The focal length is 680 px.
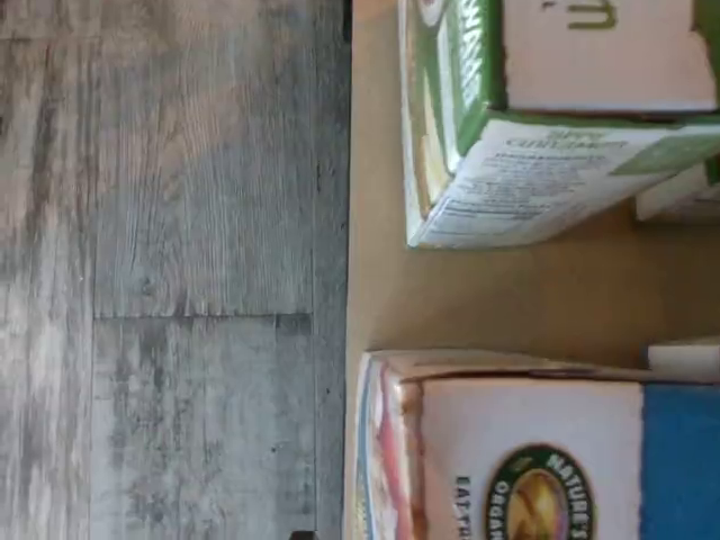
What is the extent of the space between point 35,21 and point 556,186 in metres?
0.388

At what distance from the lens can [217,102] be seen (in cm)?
42.5

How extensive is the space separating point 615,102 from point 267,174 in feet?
1.014

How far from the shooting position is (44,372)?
1.348 feet

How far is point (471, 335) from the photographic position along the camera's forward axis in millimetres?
327

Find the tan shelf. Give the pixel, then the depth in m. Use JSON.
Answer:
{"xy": [506, 293], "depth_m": 0.329}

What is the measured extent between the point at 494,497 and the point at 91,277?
34.7cm

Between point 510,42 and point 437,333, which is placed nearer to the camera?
point 510,42

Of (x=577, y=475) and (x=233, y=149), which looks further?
(x=233, y=149)

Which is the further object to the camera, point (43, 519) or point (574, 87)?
point (43, 519)

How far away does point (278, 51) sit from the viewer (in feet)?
1.402

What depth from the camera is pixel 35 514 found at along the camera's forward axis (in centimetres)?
40.3

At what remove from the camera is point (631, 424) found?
130mm

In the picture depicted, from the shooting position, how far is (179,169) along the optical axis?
0.421 m

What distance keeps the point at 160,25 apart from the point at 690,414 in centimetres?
40.3

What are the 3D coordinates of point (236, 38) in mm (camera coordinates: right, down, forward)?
(-83, -153, 429)

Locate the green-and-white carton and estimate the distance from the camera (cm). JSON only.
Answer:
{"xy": [540, 169], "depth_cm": 16.8}

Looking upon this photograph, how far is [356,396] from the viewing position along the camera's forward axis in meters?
0.321

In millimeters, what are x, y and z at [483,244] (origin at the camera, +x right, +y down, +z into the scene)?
(53, -18, 317)
